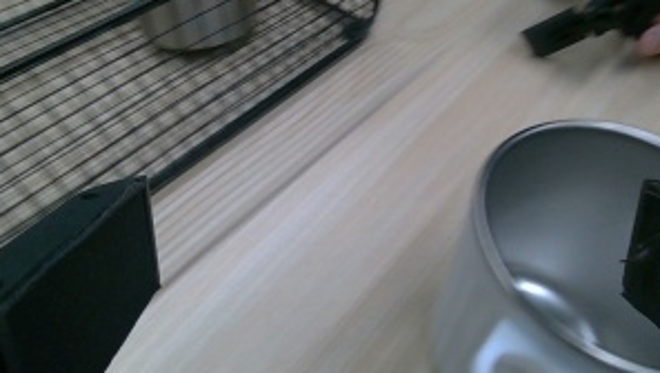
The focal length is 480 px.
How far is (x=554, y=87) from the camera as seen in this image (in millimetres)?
327

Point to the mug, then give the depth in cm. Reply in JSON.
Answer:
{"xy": [565, 236], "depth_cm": 20.1}

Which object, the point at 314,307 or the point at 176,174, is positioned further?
the point at 176,174

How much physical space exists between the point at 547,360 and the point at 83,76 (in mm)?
315

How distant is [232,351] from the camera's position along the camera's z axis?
21.4 cm

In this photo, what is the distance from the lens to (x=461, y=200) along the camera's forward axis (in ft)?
0.875

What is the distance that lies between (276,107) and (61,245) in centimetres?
25.3

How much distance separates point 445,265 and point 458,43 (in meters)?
0.192

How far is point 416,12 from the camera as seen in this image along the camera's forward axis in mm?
383

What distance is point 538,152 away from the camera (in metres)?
0.170

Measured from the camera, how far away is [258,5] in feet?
1.248

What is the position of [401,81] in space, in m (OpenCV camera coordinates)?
(0.049, -0.073, 0.329)

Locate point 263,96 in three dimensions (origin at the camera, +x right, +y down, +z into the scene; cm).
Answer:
(-4.3, -5.9, 31.6)

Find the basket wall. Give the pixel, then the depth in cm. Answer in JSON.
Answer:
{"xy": [43, 103], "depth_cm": 31.0}

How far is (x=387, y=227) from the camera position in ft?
0.837

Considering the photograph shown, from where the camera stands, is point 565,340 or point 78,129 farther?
point 78,129

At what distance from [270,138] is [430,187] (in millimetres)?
100

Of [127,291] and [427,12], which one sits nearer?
[127,291]

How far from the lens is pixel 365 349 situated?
21.5 centimetres
